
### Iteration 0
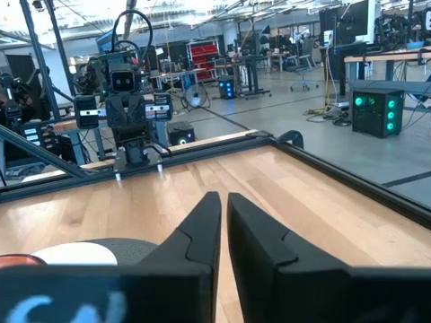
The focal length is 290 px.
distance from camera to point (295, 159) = 0.696 m.
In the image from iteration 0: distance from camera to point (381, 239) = 0.408 m.

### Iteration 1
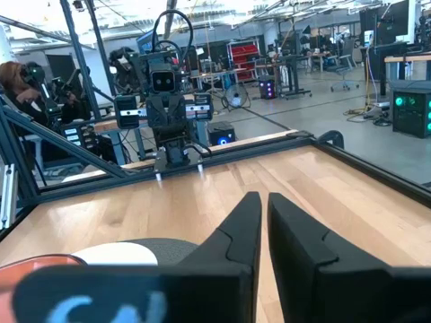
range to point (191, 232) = 0.500 m.
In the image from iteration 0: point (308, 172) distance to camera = 0.620 m.
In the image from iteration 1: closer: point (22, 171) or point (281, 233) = Point (281, 233).
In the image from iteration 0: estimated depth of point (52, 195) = 0.684 m.
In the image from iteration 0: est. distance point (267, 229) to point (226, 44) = 5.130 m.
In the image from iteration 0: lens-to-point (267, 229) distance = 0.077 m.
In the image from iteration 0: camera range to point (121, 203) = 0.599 m.
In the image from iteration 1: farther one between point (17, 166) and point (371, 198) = Point (17, 166).
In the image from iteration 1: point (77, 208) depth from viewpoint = 0.678 m.
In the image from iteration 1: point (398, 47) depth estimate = 3.082 m.
